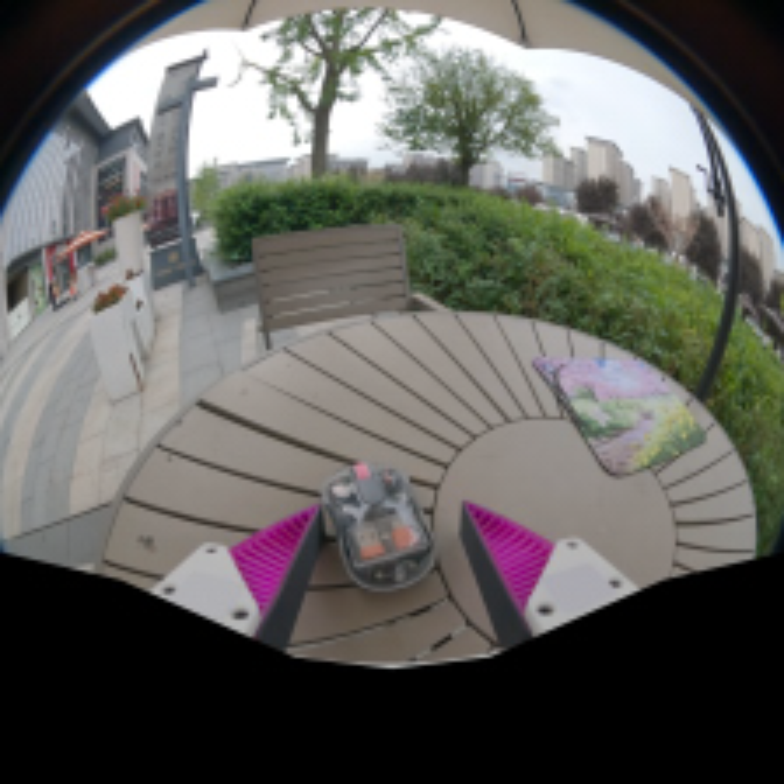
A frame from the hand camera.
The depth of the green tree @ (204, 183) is 322.3 centimetres.
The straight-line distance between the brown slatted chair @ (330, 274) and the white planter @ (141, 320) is 231.0 centimetres.
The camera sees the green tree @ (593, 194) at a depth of 381.2 centimetres.
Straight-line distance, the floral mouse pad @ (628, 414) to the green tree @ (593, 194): 616.1 centimetres.
